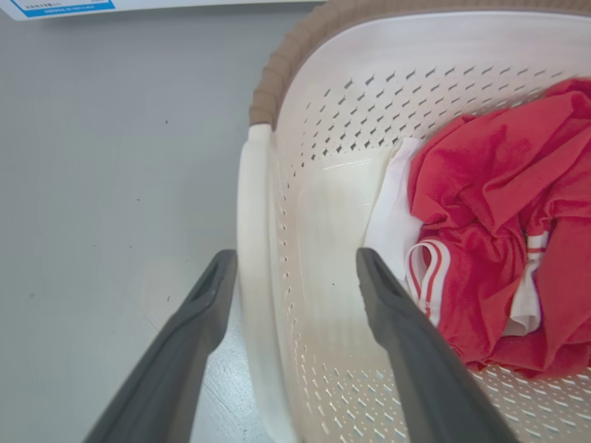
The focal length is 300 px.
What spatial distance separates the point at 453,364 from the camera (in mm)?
61

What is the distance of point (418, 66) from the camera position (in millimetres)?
165

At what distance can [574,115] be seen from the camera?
0.182m

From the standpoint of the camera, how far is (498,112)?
0.666 ft

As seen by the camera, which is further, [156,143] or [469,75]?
[156,143]

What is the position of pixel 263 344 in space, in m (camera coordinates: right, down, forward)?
(-0.010, 0.039, 0.097)

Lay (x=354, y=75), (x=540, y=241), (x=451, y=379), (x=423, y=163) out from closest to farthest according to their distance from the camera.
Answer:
1. (x=451, y=379)
2. (x=354, y=75)
3. (x=540, y=241)
4. (x=423, y=163)

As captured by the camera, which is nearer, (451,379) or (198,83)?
(451,379)

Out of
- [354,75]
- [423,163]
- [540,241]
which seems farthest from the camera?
[423,163]

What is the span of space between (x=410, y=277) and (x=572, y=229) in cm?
10.7

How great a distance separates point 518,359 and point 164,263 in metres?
0.268

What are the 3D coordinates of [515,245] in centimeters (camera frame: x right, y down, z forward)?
(15.0, 1.7, 20.2)

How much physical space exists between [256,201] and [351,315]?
0.176 m

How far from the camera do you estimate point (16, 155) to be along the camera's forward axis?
9.42 inches

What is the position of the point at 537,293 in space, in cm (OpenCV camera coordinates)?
(15.7, 4.7, 19.1)

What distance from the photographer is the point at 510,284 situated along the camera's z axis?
197mm

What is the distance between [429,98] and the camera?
0.199 meters

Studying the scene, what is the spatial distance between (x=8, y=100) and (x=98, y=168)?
96mm

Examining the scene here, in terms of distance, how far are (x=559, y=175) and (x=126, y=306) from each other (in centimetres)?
31.6

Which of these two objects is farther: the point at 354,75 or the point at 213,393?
the point at 213,393

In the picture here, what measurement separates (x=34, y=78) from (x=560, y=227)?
15.92 inches

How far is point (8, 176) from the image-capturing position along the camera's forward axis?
0.238 m

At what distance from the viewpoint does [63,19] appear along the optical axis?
245 mm
